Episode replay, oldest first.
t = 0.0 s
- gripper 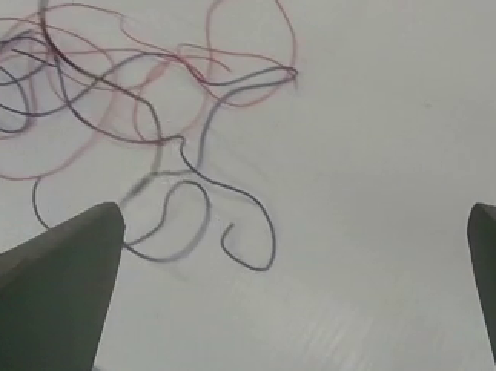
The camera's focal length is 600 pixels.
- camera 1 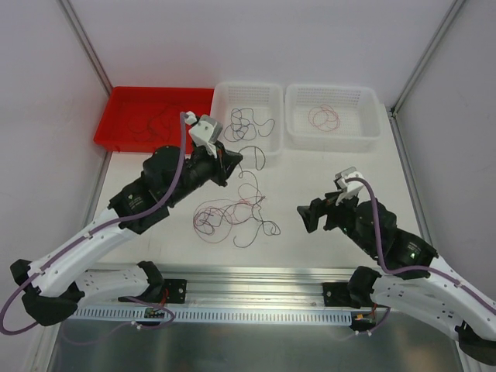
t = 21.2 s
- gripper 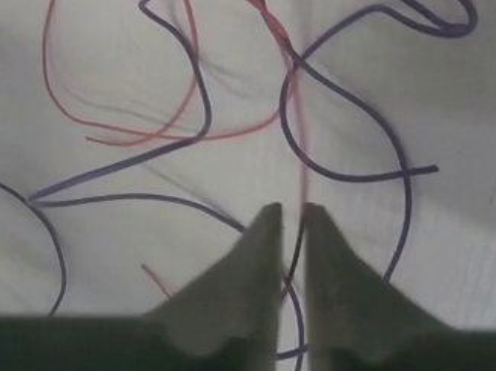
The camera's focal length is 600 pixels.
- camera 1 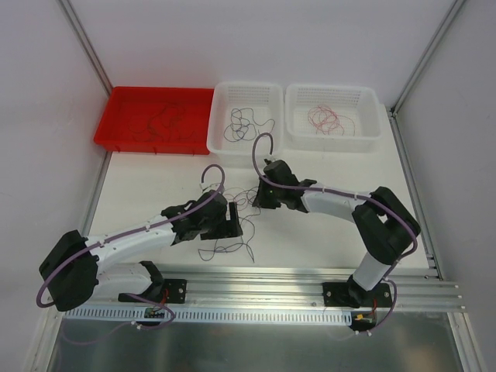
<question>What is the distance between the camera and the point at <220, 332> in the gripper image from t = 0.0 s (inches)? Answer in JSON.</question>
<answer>{"estimate_in": 15.4}</answer>
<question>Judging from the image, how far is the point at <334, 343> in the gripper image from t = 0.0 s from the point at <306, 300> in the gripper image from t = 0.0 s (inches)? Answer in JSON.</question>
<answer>{"estimate_in": 1.3}</answer>
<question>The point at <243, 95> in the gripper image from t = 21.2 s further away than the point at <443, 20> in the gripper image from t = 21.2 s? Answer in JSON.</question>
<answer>{"estimate": true}</answer>
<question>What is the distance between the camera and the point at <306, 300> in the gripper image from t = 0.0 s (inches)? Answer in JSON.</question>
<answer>{"estimate_in": 15.2}</answer>
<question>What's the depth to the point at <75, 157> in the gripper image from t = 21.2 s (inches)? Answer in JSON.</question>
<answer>{"estimate_in": 9.5}</answer>
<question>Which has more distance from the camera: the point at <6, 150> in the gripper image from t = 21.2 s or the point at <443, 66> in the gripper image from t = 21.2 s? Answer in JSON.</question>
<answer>{"estimate": "point at <6, 150> in the gripper image from t = 21.2 s"}</answer>
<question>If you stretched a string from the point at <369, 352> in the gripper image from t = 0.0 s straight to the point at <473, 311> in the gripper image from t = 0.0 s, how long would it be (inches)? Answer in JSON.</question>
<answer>{"estimate_in": 2.7}</answer>
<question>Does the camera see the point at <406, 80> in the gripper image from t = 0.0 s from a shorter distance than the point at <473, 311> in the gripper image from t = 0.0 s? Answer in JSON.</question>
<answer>{"estimate": false}</answer>
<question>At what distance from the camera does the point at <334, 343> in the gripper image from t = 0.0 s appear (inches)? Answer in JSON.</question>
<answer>{"estimate_in": 14.7}</answer>
